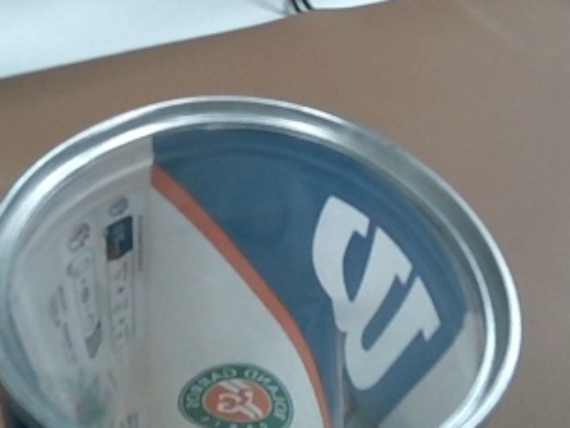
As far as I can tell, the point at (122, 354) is 6.3 in from the camera.
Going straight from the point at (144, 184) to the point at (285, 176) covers 1.1 in.
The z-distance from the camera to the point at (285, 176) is 6.0 in.
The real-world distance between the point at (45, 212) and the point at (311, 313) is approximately 2.5 in.
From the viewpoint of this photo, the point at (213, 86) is 20.4 in away.
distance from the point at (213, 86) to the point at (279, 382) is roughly 14.9 in
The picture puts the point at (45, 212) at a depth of 5.1 in.
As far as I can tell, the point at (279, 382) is 6.6 in from the camera.
